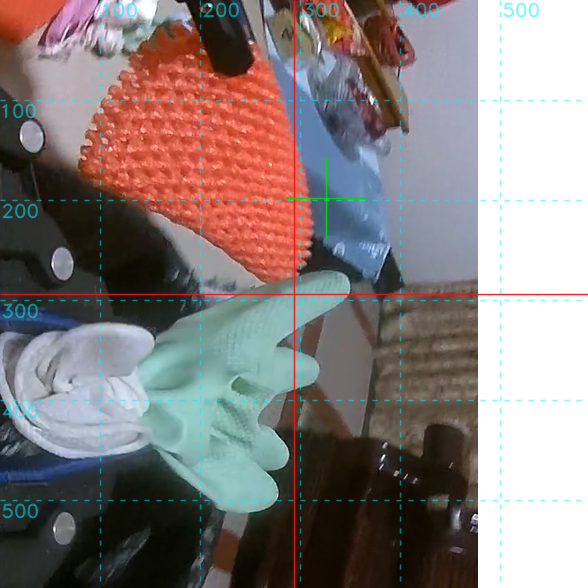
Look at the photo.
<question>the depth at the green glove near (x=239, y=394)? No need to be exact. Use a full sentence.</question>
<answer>As far as I can tell, the green glove near (x=239, y=394) is 0.15 m from the camera.</answer>
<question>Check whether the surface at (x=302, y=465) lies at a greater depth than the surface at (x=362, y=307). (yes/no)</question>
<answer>no</answer>
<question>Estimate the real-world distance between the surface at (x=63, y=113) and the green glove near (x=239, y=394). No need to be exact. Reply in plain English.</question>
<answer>Straight-line distance, the surface at (x=63, y=113) to the green glove near (x=239, y=394): 0.30 m.</answer>
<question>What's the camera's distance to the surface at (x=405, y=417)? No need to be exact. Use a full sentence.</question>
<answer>The surface at (x=405, y=417) has a depth from the camera of 2.05 m.</answer>
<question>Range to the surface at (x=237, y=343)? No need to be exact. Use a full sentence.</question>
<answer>From the lens, the surface at (x=237, y=343) is about 0.14 m away.</answer>
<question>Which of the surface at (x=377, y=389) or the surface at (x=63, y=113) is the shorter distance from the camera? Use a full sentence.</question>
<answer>Comparing the surface at (x=377, y=389) and the surface at (x=63, y=113), the smaller distance from the camera belongs to the surface at (x=63, y=113).</answer>
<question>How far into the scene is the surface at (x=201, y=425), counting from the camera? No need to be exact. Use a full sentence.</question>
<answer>In camera coordinates, the surface at (x=201, y=425) has a depth of 0.13 m.</answer>
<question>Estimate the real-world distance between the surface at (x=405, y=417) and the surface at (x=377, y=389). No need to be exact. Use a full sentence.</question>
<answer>Going straight from the surface at (x=405, y=417) to the surface at (x=377, y=389) covers 0.25 m.</answer>
